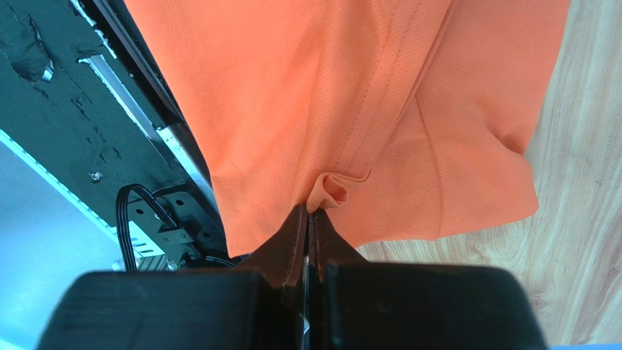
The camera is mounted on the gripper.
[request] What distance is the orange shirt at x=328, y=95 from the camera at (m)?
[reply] 0.13
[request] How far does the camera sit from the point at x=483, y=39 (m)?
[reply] 0.15
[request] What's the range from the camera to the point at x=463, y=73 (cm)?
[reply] 16
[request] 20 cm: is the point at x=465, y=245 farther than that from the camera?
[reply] yes
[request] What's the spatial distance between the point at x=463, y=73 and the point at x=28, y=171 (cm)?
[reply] 32
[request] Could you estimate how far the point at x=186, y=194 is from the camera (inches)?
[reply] 10
